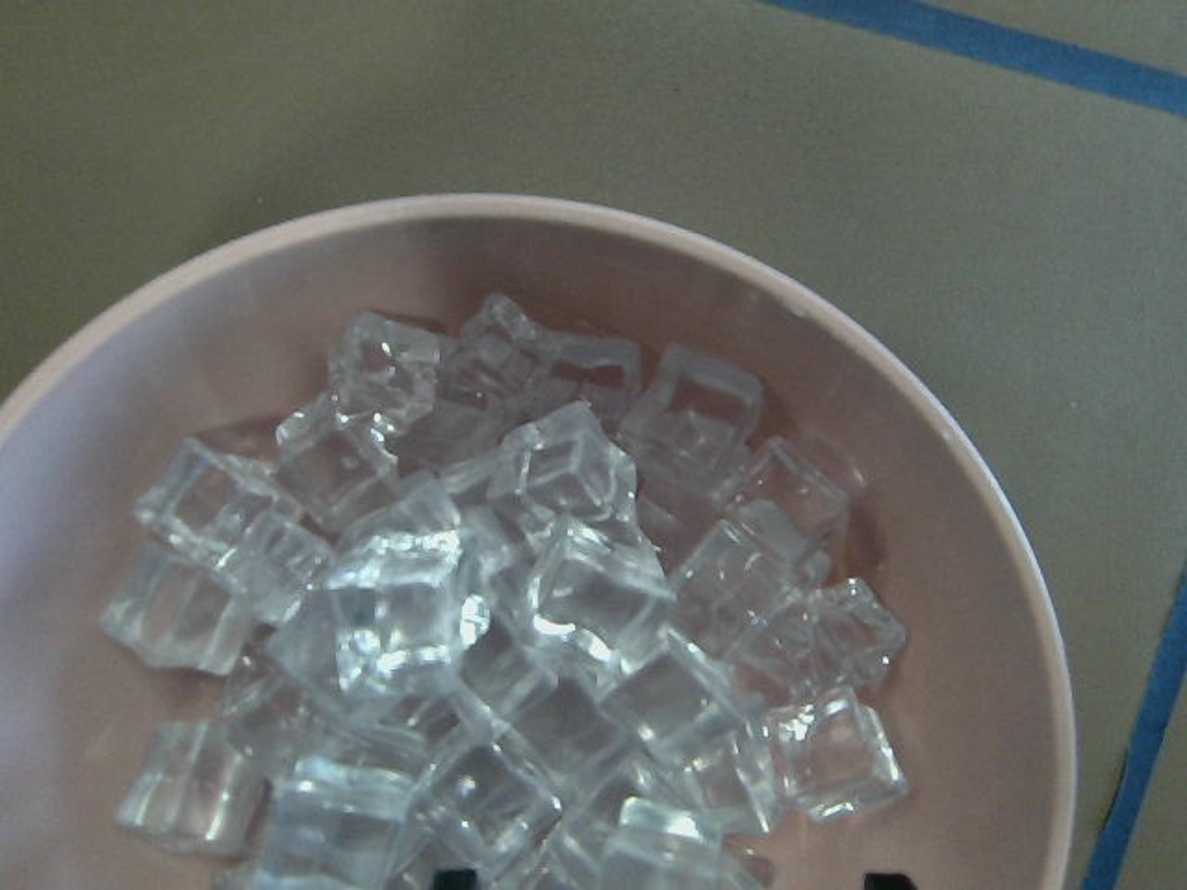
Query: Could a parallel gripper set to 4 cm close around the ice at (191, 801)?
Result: Yes
